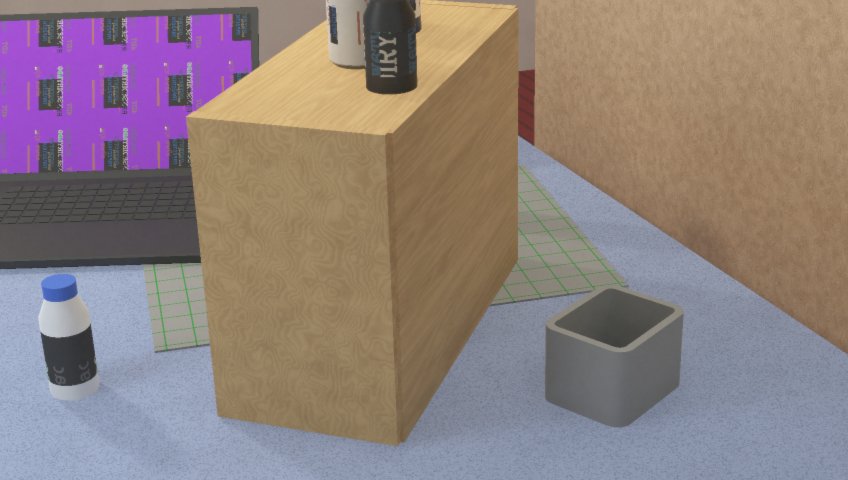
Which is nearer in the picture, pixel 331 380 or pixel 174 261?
pixel 331 380

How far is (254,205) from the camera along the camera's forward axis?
1088mm

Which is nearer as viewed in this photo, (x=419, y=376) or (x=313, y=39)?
(x=419, y=376)

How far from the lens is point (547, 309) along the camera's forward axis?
1362mm

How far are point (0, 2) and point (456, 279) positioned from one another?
122.61 inches

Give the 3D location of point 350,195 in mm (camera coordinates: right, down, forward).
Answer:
(-57, -35, 1056)

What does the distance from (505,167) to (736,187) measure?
46.0 cm

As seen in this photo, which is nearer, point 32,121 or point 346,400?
point 346,400

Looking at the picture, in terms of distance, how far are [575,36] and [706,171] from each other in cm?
35.6

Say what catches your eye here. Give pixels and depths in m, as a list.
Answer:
- laptop (109,130): 1.684 m

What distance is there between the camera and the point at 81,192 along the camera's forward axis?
163.7cm

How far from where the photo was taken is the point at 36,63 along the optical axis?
1.693m

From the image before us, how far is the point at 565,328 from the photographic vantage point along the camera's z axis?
1.199m

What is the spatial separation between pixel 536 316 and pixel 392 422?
0.879ft

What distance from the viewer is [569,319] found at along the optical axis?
47.26 inches

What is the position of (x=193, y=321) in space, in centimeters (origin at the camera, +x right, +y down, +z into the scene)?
(-23.0, 8.1, 135.4)

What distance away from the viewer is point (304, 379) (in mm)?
1144

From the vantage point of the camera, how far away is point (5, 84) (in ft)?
5.545
